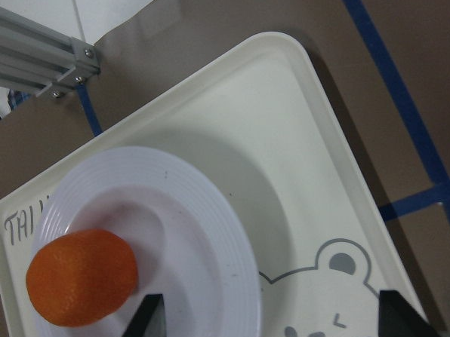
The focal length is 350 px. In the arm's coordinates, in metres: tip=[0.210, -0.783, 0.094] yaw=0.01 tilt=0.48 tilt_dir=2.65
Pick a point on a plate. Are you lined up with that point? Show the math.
Plate: at (141, 194)
Spot straight below the gripper: (314, 269)
Error right in the image ~ -0.131 m
Error up in the image ~ 0.056 m
Image right, in the arm's axes = (cos(yaw), sin(yaw)) = (cos(0.01), sin(0.01)) = (1.000, 0.010)
Image up, in the arm's axes = (-sin(yaw), cos(yaw)) = (-0.010, 1.000)
Move = error right * image right + error up * image up = -0.131 * (1.000, 0.010) + 0.056 * (-0.010, 1.000) = (-0.132, 0.055) m
Target = tip + move = (0.210, -0.783) + (-0.132, 0.055) = (0.078, -0.728) m
Distance to move = sqrt((-0.132)**2 + 0.055**2) = 0.143 m
Lined up (within 0.02 m)? 0.143 >= 0.02, so no
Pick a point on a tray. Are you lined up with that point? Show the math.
Tray: at (251, 120)
Spot straight below the gripper: (314, 269)
Error right in the image ~ -0.042 m
Error up in the image ~ 0.108 m
Image right, in the arm's axes = (cos(yaw), sin(yaw)) = (cos(0.01), sin(0.01)) = (1.000, 0.010)
Image up, in the arm's axes = (-sin(yaw), cos(yaw)) = (-0.010, 1.000)
Move = error right * image right + error up * image up = -0.042 * (1.000, 0.010) + 0.108 * (-0.010, 1.000) = (-0.043, 0.108) m
Target = tip + move = (0.210, -0.783) + (-0.043, 0.108) = (0.167, -0.675) m
Distance to move = sqrt((-0.043)**2 + 0.108**2) = 0.116 m
Lined up (within 0.02 m)? 0.116 >= 0.02, so no
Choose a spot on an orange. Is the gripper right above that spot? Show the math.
Orange: at (83, 275)
Spot straight below the gripper: (314, 269)
Error right in the image ~ -0.146 m
Error up in the image ~ -0.002 m
Image right, in the arm's axes = (cos(yaw), sin(yaw)) = (cos(0.01), sin(0.01)) = (1.000, 0.010)
Image up, in the arm's axes = (-sin(yaw), cos(yaw)) = (-0.010, 1.000)
Move = error right * image right + error up * image up = -0.146 * (1.000, 0.010) + (-0.002) * (-0.010, 1.000) = (-0.146, -0.003) m
Target = tip + move = (0.210, -0.783) + (-0.146, -0.003) = (0.064, -0.786) m
Distance to move = sqrt((-0.146)**2 + (-0.003)**2) = 0.146 m
Lined up (within 0.02 m)? 0.146 >= 0.02, so no
